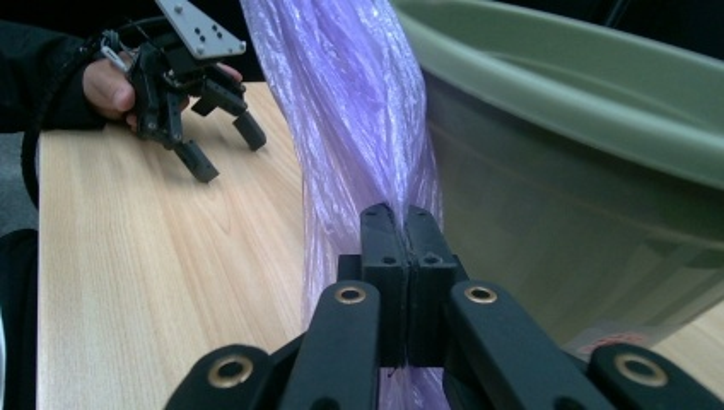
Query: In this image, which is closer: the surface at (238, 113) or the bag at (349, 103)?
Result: The bag at (349, 103) is the nearer one.
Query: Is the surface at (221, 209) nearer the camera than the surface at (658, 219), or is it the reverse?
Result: The surface at (658, 219) is in front.
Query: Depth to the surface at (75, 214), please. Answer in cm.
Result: I'd say 29.4 centimeters.
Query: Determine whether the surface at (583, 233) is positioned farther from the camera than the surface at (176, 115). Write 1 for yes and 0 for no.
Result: 0
